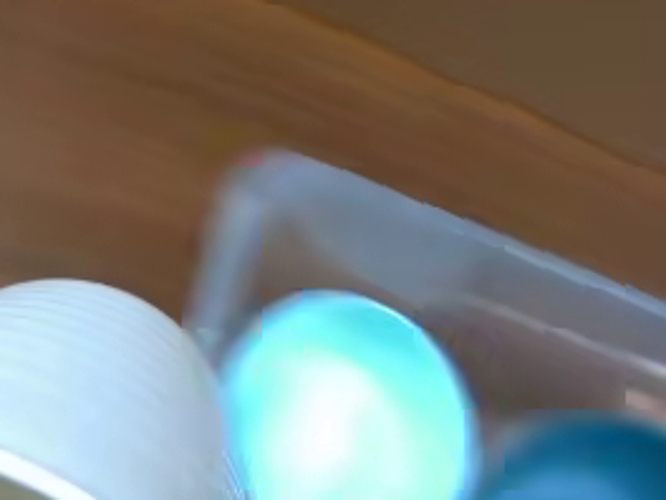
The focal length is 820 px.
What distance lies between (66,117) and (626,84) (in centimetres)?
35.9

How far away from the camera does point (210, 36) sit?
518mm

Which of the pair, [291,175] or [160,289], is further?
[160,289]

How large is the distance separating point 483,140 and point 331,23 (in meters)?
0.13

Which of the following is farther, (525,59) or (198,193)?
(525,59)

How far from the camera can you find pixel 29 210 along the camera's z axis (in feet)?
1.38

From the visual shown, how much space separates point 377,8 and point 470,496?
1.038 ft

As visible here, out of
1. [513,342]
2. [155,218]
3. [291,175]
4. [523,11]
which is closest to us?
[291,175]

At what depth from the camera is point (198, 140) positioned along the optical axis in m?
0.48

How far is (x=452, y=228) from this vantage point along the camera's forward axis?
1.140ft

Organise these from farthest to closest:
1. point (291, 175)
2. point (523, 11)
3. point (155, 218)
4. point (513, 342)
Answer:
point (523, 11) → point (155, 218) → point (513, 342) → point (291, 175)

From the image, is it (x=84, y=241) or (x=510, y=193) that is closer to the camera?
(x=84, y=241)

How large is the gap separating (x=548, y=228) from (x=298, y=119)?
7.20 inches

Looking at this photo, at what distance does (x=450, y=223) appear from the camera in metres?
0.35

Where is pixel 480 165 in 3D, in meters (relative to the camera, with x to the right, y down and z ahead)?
(0.097, -0.056, 0.562)

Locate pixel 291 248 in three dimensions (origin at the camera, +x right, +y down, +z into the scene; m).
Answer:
(-0.019, 0.000, 0.368)

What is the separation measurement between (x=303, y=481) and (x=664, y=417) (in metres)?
0.20

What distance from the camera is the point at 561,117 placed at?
598mm

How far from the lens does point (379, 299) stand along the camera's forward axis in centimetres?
39.3

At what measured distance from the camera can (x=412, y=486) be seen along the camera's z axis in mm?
401

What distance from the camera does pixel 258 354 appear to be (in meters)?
0.38

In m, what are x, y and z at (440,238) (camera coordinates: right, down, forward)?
(0.044, -0.004, 0.349)

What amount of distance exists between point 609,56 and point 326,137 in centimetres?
18.9
